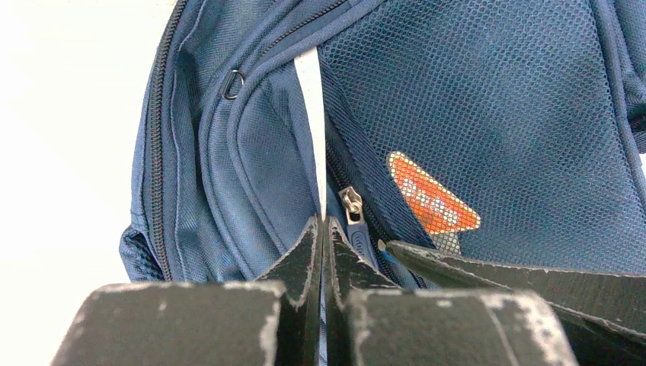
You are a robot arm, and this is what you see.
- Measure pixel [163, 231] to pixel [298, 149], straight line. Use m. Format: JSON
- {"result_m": 0.072}
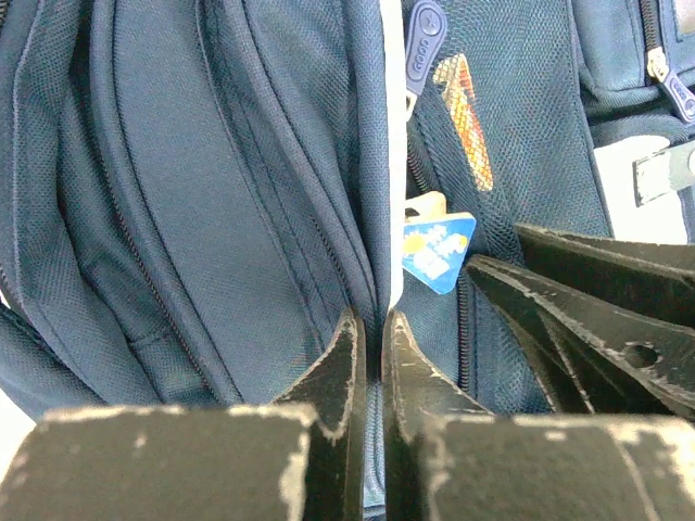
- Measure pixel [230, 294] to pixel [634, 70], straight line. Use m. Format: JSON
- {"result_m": 0.225}
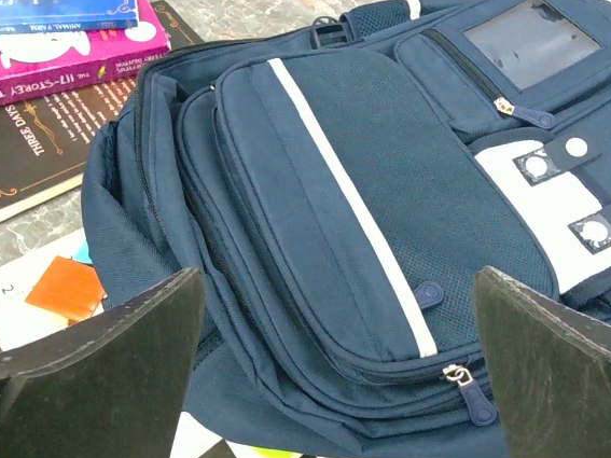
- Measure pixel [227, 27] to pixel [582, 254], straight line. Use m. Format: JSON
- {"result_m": 0.368}
